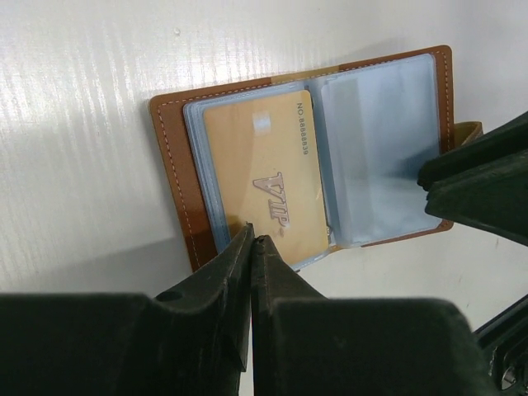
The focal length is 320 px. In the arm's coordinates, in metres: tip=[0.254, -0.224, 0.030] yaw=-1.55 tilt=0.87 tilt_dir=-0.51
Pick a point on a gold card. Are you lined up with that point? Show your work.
Gold card: pixel (262, 146)
Going straight down, the gripper lands at: (252, 242)
Error right in the picture ≈ 0.006 m
Error up in the picture ≈ 0.044 m
Picture right, in the arm's axes = (cos(yaw), sin(yaw)) = (cos(-1.55), sin(-1.55)) = (0.021, -1.000)
Picture up, in the arm's axes = (-sin(yaw), cos(yaw)) = (1.000, 0.021)
Move = error right × picture right + error up × picture up = 0.006 × (0.021, -1.000) + 0.044 × (1.000, 0.021) = (0.044, -0.005) m
Goal = tip + move = (0.254, -0.224) + (0.044, -0.005) = (0.298, -0.229) m
Distance to move = √(0.044² + (-0.005)²) = 0.044 m
Lined up (within 0.02 m)? 0.044 ≥ 0.02, so no
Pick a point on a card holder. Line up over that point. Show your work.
Card holder: pixel (374, 206)
Going straight down, the gripper lands at: (252, 242)
Error right in the picture ≈ 0.071 m
Error up in the picture ≈ 0.012 m
Picture right, in the arm's axes = (cos(yaw), sin(yaw)) = (cos(-1.55), sin(-1.55)) = (0.021, -1.000)
Picture up, in the arm's axes = (-sin(yaw), cos(yaw)) = (1.000, 0.021)
Move = error right × picture right + error up × picture up = 0.071 × (0.021, -1.000) + 0.012 × (1.000, 0.021) = (0.013, -0.071) m
Goal = tip + move = (0.254, -0.224) + (0.013, -0.071) = (0.267, -0.295) m
Distance to move = √(0.013² + (-0.071)²) = 0.072 m
Already lined up (within 0.02 m)? 0.072 ≥ 0.02, so no
